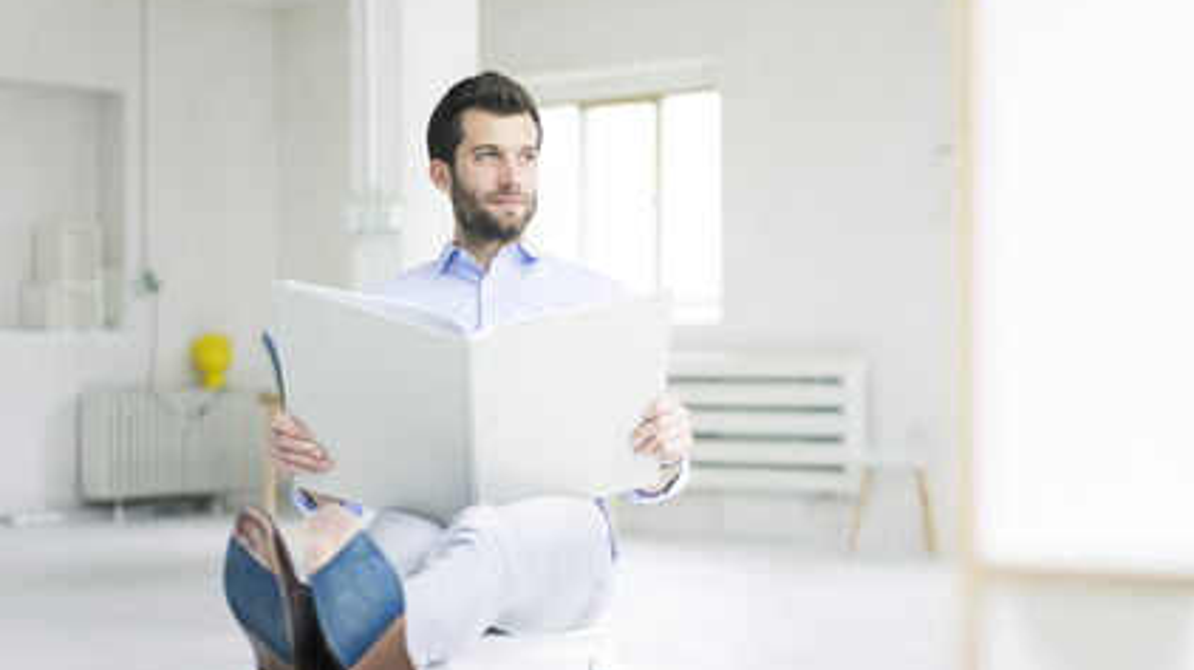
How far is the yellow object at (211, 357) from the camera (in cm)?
813.3
